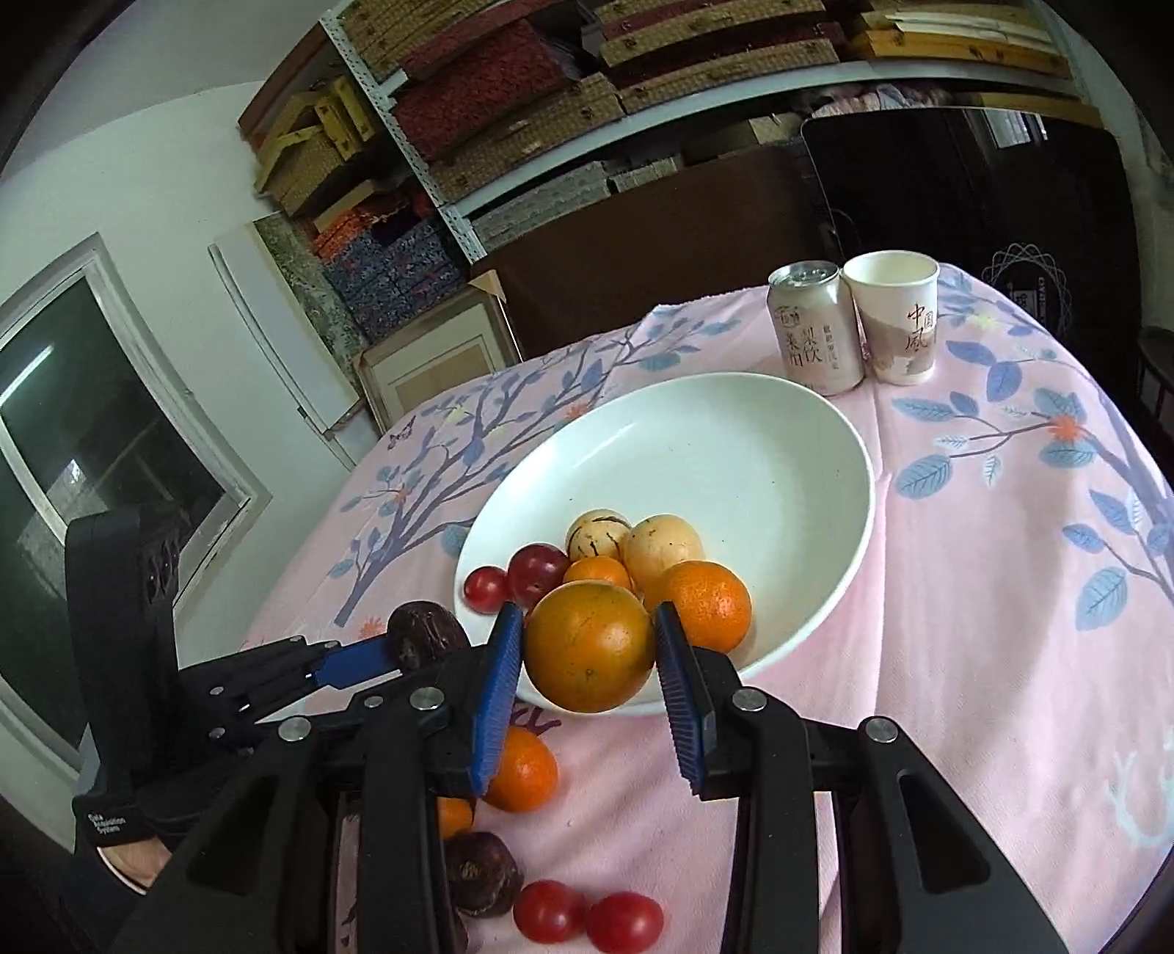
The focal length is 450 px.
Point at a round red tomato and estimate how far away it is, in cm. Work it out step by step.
Pixel: (486, 588)
Edge pixels: (485, 566), (485, 613)
Apparent span = 613 - 566 = 47 px
Actual span ≈ 2.8 cm
Depth = focal length × actual span / apparent span = 450 × 2.8 / 47 = 26.8 cm
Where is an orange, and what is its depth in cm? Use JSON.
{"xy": [711, 601], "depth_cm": 17.0}
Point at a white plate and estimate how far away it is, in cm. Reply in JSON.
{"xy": [752, 459], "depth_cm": 27.8}
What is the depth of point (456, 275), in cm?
122.2
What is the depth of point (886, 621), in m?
0.17
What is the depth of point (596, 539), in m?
0.24
